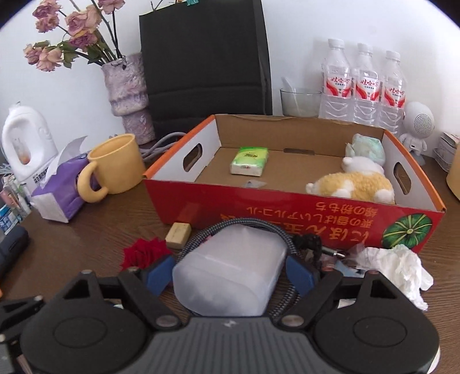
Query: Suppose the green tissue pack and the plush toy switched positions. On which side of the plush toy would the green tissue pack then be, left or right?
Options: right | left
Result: right
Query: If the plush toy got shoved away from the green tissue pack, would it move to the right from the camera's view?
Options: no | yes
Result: yes
